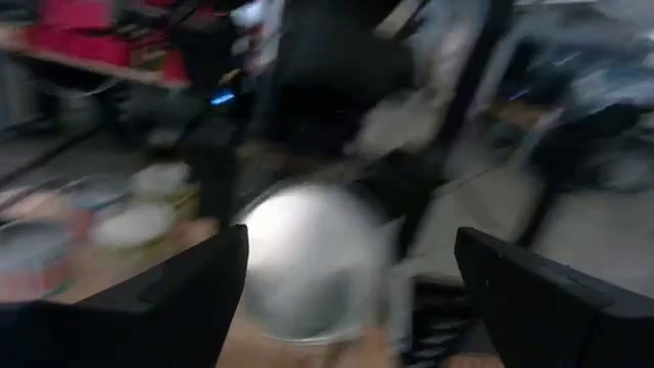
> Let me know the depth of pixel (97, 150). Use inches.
roughly 97.9 inches
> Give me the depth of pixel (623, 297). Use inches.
roughly 2.5 inches
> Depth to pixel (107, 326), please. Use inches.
roughly 1.8 inches
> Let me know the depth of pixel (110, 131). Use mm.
roughly 2629 millimetres
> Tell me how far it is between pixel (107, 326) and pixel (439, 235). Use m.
roughly 2.667 metres
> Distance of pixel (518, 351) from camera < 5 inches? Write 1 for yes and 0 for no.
1
